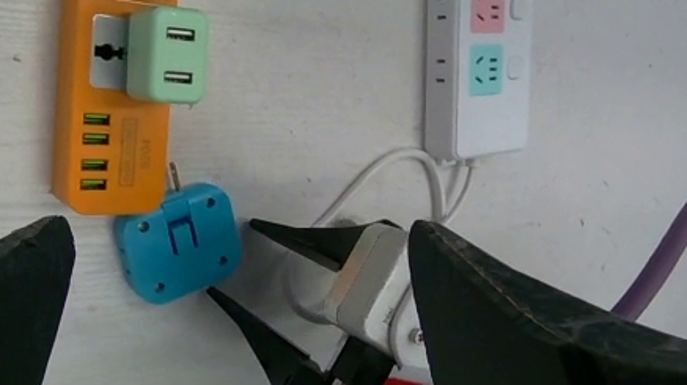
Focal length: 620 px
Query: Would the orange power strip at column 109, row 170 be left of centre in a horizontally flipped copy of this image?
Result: no
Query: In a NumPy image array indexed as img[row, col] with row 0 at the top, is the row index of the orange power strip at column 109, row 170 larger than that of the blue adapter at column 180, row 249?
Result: no
